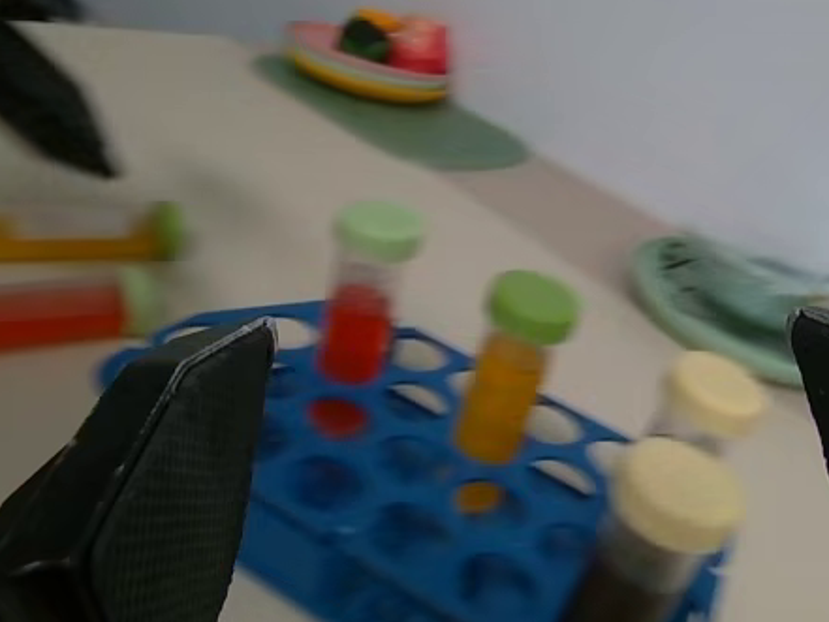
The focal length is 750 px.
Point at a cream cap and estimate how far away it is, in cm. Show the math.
Location: (677, 497)
Endpoints: (617, 468), (736, 527)
Size in the image = sqrt((736 - 617)**2 + (527 - 468)**2) = 133 px
Actual size ~ 3.3 cm
Depth = focal length * actual size / size in the image = 750 * 3.3 / 133 = 18.6 cm
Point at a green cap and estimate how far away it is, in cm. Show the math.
Location: (532, 305)
Endpoints: (491, 289), (574, 324)
Size in the image = sqrt((574 - 491)**2 + (324 - 289)**2) = 90 px
Actual size ~ 3.2 cm
Depth = focal length * actual size / size in the image = 750 * 3.2 / 90 = 26.7 cm
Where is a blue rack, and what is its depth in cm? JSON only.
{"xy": [452, 596], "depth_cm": 23.3}
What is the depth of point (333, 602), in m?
0.255
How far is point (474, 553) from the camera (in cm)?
25.0
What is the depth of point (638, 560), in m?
0.205
